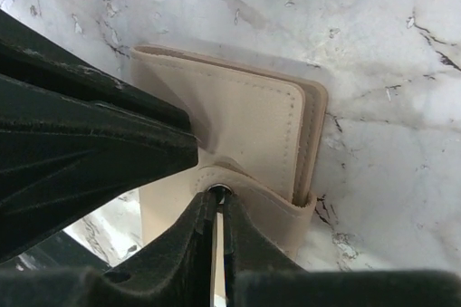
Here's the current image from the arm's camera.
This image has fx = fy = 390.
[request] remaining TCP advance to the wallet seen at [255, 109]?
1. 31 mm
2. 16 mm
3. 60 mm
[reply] 2
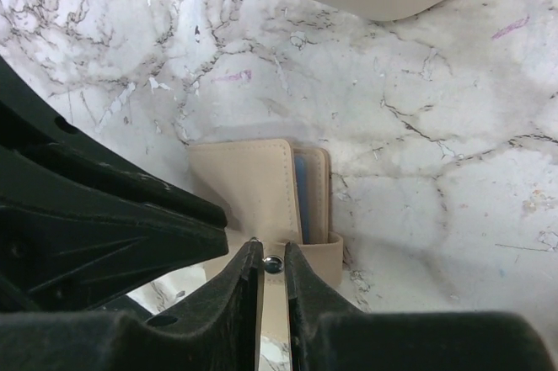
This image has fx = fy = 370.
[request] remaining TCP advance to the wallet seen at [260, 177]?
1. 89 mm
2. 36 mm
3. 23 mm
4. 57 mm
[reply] 2
